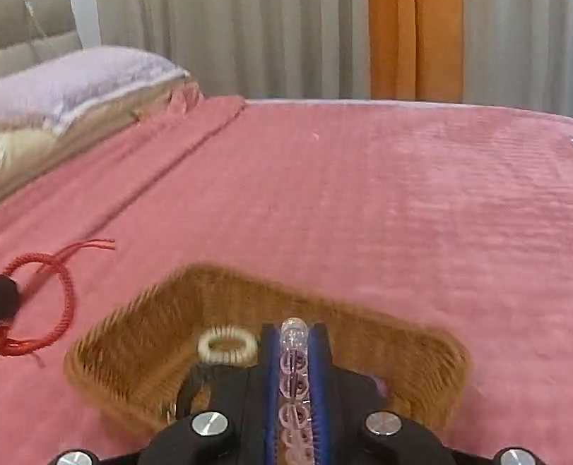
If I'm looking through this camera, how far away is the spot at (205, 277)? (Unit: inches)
Around 17.1 in
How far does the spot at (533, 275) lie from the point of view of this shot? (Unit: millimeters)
Around 466 mm
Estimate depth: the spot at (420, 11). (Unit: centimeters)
Around 166.3 cm
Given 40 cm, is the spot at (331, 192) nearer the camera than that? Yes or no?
No
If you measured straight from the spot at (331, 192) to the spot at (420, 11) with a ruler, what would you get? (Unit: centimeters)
Around 140.5 cm
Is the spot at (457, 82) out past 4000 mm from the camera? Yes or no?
No
